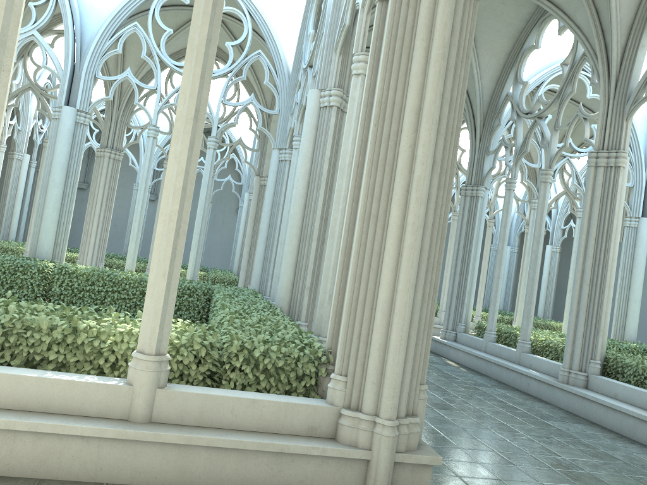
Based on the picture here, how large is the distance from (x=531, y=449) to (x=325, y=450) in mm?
3122

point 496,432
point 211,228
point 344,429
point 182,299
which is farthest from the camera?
point 211,228

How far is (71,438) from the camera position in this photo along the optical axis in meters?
3.52

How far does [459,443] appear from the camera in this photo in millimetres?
5717

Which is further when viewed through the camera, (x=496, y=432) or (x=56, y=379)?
(x=496, y=432)

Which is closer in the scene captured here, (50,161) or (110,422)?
(110,422)

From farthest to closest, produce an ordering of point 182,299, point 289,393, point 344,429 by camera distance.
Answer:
point 182,299 → point 289,393 → point 344,429

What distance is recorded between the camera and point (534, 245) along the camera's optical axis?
34.6 ft

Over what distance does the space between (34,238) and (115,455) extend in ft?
30.3

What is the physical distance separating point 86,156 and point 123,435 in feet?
88.3

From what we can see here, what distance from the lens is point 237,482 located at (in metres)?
3.72

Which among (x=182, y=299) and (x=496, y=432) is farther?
(x=182, y=299)

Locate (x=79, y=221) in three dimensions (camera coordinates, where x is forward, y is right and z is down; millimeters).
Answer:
(27873, -12148, -1021)

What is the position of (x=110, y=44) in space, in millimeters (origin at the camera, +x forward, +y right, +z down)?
(11817, -4484, -4178)

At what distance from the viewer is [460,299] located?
13.2 m

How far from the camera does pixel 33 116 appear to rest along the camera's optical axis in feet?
66.6

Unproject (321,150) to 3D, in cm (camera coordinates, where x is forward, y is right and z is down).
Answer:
(780, -3, -128)

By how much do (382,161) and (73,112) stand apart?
30.9 ft

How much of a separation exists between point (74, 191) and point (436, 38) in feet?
32.0

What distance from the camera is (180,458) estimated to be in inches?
144

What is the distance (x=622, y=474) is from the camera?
18.0ft

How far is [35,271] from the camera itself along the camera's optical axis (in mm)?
10468

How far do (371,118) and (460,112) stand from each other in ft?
2.31
